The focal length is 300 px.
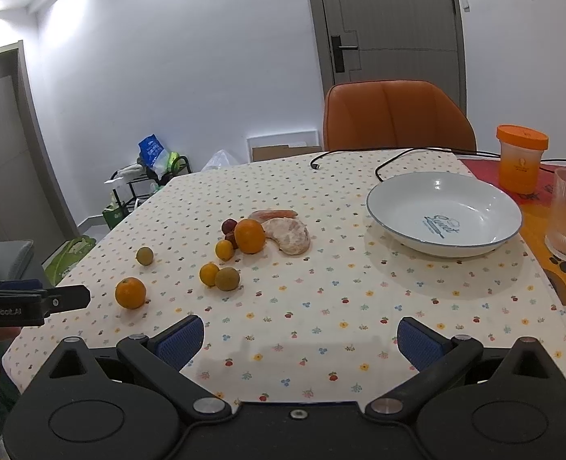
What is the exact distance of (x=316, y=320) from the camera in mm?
276

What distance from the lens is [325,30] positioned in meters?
1.509

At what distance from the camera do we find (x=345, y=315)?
27.5cm

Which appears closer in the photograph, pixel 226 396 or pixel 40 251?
pixel 226 396

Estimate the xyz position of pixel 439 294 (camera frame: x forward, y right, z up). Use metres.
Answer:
(0.271, 0.156, -0.064)

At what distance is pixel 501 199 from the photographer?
0.343 m

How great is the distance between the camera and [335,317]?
27.4 cm

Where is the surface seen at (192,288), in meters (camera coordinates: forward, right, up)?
(0.352, -0.110, -0.070)

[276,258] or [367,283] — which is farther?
[276,258]

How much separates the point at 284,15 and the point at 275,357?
1.890 metres

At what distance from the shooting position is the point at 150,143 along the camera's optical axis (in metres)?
1.941

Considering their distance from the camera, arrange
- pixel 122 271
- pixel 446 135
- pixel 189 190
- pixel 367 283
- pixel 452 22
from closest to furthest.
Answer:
pixel 367 283
pixel 122 271
pixel 189 190
pixel 446 135
pixel 452 22

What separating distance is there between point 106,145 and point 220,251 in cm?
238.0

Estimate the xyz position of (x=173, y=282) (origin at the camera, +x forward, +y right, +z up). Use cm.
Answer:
(37.1, -14.1, -6.6)

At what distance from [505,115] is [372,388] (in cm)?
148.3

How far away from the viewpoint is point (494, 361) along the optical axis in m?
0.069

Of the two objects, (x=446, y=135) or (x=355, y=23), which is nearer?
(x=446, y=135)

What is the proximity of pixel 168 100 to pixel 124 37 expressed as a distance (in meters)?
0.669

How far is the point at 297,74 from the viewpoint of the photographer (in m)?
1.694

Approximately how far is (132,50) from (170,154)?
2.910ft

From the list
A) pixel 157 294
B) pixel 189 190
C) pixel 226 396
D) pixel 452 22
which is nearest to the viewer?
pixel 226 396

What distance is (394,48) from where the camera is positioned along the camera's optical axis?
148.0 centimetres

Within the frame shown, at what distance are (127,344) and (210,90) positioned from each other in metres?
2.043
